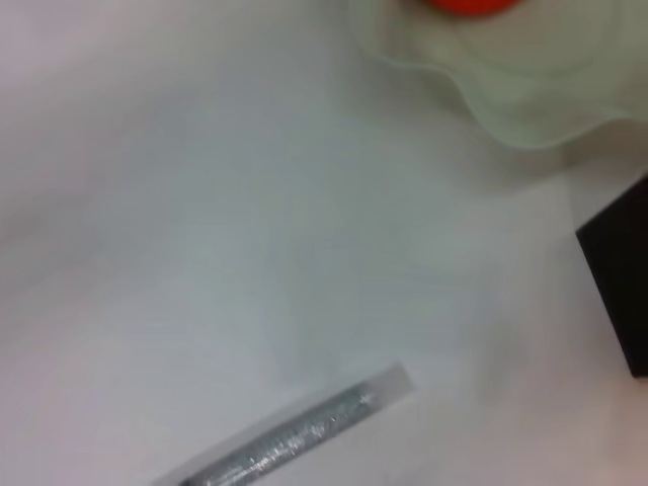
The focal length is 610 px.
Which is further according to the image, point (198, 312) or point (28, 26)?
point (28, 26)

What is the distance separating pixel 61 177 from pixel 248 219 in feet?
0.297

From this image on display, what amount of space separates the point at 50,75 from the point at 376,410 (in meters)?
0.225

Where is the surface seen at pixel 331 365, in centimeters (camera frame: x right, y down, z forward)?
(0.0, 5.3, 26.6)

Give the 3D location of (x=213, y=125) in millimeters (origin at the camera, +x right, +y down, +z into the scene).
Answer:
(-57, -58, 299)

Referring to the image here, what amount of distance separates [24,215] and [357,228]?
0.503 feet

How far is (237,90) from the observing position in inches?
12.01

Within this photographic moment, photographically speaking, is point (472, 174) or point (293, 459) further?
point (472, 174)

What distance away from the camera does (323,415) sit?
250 mm

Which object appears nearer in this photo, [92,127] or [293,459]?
[293,459]

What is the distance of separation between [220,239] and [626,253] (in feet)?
0.568

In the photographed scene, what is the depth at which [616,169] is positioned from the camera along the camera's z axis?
0.966 ft

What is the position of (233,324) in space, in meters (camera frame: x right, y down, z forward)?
(-0.043, 0.035, 0.271)

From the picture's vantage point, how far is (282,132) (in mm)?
299

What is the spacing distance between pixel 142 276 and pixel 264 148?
83 millimetres

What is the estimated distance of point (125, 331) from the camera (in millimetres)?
270

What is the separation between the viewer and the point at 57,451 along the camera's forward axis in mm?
255

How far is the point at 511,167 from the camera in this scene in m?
0.294

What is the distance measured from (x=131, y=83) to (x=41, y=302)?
114 millimetres

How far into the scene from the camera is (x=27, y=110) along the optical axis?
300 mm

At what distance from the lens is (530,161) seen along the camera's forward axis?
295mm
